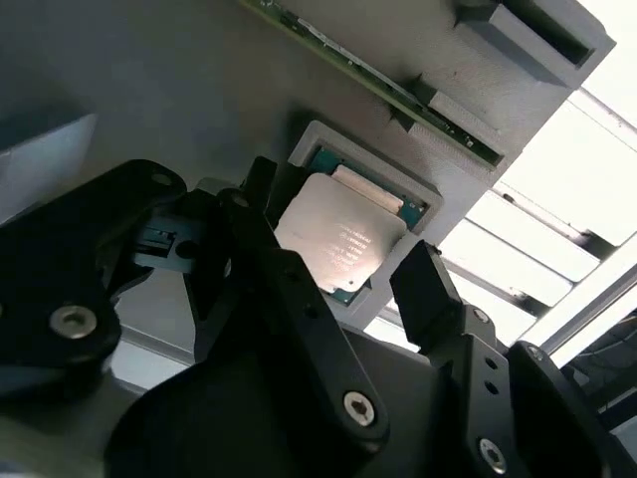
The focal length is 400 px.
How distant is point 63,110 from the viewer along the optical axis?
14.0 cm

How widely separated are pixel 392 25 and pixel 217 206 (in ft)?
0.270

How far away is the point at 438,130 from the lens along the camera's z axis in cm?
11.9

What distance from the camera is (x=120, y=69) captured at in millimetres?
134

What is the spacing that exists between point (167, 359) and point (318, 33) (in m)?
0.176

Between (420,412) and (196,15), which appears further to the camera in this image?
(196,15)

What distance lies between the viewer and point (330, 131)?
13.3cm

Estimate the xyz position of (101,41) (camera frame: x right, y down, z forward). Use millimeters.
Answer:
(-72, -65, 130)

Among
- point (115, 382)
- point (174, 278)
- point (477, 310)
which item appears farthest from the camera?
point (174, 278)

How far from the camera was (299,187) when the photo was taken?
0.145 meters

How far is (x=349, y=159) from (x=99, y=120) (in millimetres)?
92

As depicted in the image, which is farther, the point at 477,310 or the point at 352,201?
the point at 352,201

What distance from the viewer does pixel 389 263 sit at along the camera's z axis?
17.0cm

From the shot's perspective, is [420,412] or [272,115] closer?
[420,412]

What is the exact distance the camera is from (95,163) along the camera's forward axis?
15.0 centimetres

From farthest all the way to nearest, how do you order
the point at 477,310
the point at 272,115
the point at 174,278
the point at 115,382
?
the point at 174,278
the point at 272,115
the point at 477,310
the point at 115,382

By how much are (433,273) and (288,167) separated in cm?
6.6

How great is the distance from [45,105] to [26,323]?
11.7cm

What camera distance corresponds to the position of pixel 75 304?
61mm

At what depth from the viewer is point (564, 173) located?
16.0cm

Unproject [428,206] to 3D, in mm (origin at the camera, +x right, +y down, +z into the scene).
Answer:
(41, -11, 146)

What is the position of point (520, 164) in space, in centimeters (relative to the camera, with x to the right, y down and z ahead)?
(8.2, -2.9, 15.8)

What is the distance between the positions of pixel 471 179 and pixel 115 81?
13.5cm
